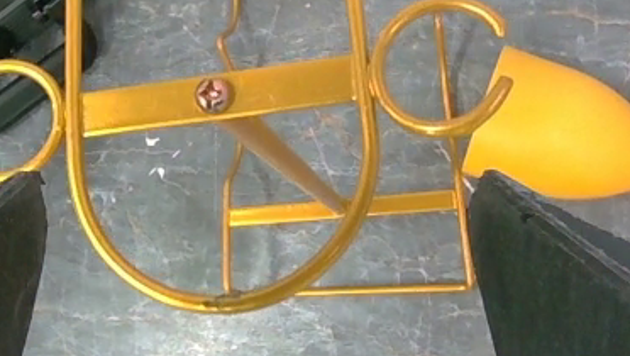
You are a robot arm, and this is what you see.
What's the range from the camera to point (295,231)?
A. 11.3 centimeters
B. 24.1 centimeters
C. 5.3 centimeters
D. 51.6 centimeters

D

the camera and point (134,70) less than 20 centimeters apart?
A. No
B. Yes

A

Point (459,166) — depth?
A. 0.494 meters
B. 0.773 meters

A

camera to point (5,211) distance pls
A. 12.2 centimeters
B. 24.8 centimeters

A

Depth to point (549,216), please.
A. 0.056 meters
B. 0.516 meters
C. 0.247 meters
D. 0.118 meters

D

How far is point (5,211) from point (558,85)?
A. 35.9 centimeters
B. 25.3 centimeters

A

